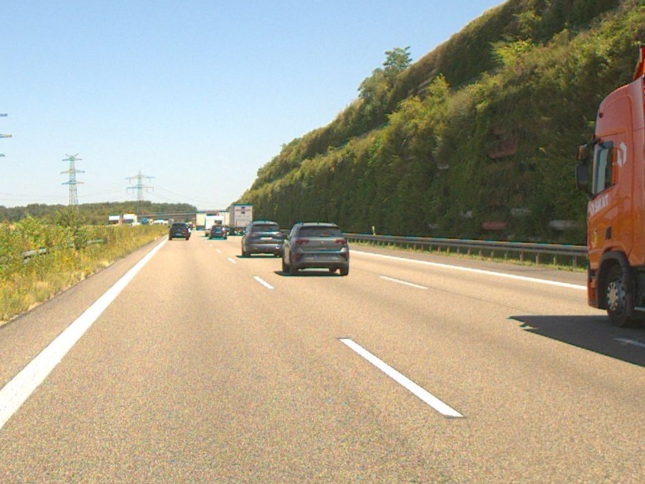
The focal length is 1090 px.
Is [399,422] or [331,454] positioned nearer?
[331,454]

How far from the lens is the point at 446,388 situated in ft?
34.2

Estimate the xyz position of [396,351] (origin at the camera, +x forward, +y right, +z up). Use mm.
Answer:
(13500, 884, -1267)

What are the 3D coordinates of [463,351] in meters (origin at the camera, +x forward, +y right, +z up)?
(13.37, 1.68, -1.25)

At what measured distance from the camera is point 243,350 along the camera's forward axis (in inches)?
525

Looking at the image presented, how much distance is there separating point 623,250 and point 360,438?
1025 cm

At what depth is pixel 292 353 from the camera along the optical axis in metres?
13.0

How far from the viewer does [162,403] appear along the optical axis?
9.32 metres

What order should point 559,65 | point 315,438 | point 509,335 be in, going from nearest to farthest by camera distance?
point 315,438
point 509,335
point 559,65

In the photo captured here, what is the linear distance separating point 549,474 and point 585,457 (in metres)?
0.66

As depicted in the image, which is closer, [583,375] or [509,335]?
[583,375]

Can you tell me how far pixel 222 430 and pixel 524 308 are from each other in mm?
12603

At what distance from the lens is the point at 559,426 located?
28.2 ft

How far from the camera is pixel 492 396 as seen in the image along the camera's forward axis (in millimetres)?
10101

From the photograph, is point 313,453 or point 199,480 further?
point 313,453

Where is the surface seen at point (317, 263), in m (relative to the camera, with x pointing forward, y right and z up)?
(31.79, -0.15, -0.59)

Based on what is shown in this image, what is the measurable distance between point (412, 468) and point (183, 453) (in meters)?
1.52

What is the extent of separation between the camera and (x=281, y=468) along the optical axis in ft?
22.8

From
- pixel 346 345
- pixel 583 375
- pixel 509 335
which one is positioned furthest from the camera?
pixel 509 335

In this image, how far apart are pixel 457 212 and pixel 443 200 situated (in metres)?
3.39

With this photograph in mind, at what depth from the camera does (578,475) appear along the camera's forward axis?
692 cm

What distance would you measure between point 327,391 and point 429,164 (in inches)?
2564

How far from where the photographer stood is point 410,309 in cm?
1981
